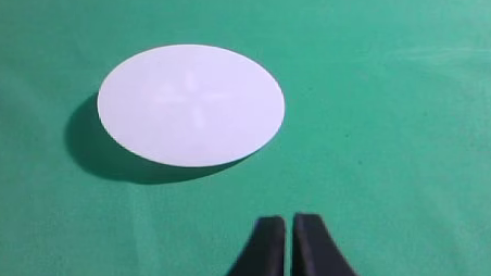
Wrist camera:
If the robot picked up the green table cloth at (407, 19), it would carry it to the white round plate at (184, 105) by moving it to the left in the frame.
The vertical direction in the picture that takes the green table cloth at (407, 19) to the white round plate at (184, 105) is down.
